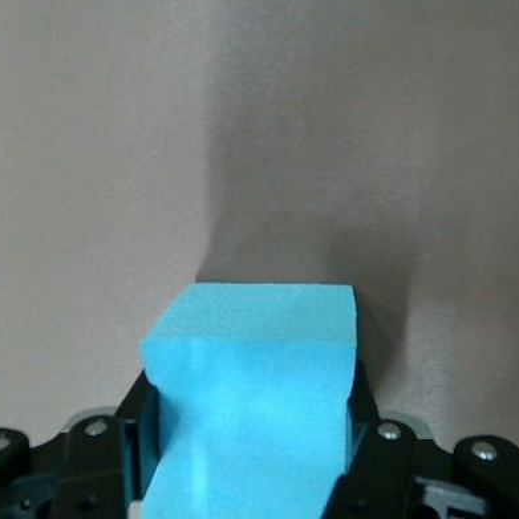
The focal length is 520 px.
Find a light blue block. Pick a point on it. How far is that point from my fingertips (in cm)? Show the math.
Where the fingertips would meet: at (255, 400), depth: about 16.4 cm
Light blue block: at (250, 363), depth: about 12.9 cm
Forward = object depth - fingertip depth = 12.9 - 16.4 = -3.5 cm
Right of the fingertips: about 0.1 cm
Down from the fingertips: about -2.3 cm
Straight-line distance = sqrt(forward^2 + right^2 + down^2) = sqrt((-3.5)^2 + 0.1^2 + (-2.3)^2) = 4.2 cm
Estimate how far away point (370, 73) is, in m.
0.171
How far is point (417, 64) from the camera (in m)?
0.169
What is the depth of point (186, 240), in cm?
18.7
